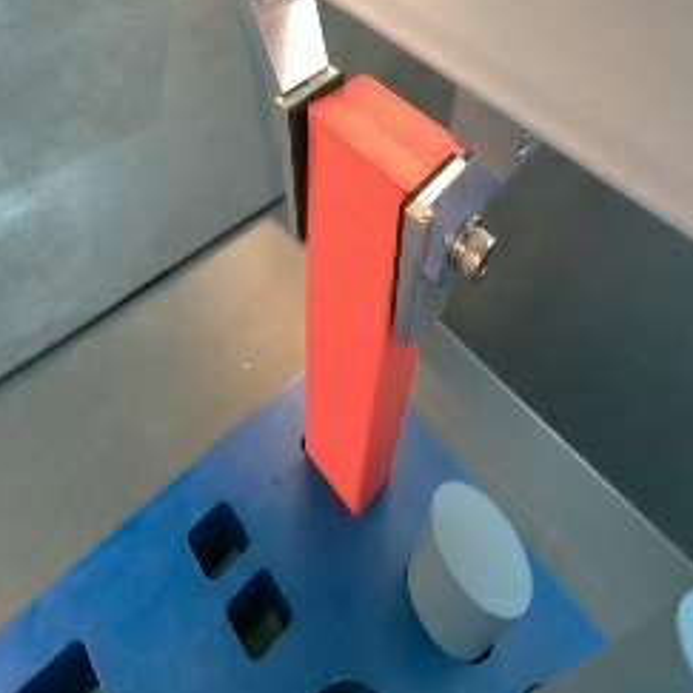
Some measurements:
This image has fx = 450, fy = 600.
[request] What's the distance to the point at [332, 209] from the camera position?
A. 27 cm
B. 3 cm
C. 6 cm
D. 13 cm
[reply] D
[request] Farther one, the point at [628, 141] or the point at [580, 620]?
A. the point at [628, 141]
B. the point at [580, 620]
[reply] B
[request] Next, the distance between the point at [246, 634] and the point at [229, 289].
A. 20 cm
B. 6 cm
C. 11 cm
D. 3 cm
[reply] A
[request] So which is further, the point at [329, 583] or the point at [229, 289]?
A. the point at [329, 583]
B. the point at [229, 289]
[reply] B
[request] Could you tell me how far apart the point at [580, 620] and the point at [543, 474] really are?
A. 17 cm
B. 27 cm
C. 10 cm
D. 6 cm
[reply] C
